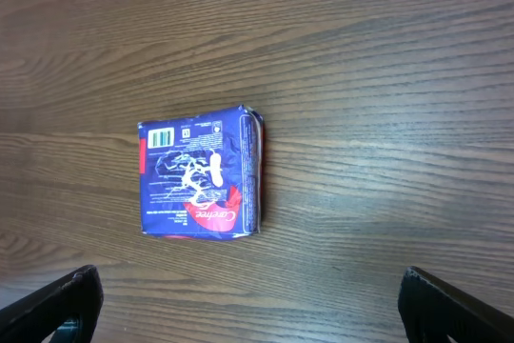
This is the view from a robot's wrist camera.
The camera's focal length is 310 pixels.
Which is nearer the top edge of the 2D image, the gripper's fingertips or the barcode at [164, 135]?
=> The barcode at [164, 135].
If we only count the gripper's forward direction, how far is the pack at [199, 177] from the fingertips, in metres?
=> Around 0.191m.
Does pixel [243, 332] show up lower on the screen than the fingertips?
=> Yes.
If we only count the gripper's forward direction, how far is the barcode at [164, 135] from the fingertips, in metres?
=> Around 0.227m.
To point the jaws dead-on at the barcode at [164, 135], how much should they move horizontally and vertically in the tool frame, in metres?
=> Left by 0.087m, then down by 0.027m.
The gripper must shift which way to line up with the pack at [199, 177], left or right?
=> Left.
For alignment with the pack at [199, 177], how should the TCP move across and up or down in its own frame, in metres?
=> Left by 0.048m, then down by 0.057m.
